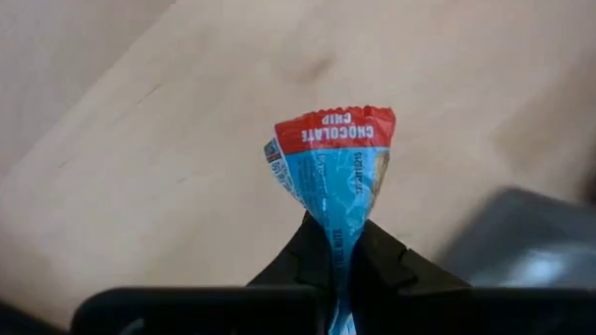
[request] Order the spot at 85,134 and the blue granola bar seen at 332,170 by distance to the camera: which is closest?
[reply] The blue granola bar seen at 332,170.
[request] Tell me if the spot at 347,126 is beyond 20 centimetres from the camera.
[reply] No.
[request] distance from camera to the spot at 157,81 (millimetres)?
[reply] 163 millimetres.
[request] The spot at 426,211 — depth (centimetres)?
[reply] 22.7 centimetres.
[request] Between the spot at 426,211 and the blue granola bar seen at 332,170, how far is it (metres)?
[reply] 0.171 metres.
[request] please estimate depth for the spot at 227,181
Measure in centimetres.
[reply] 18.9 centimetres.
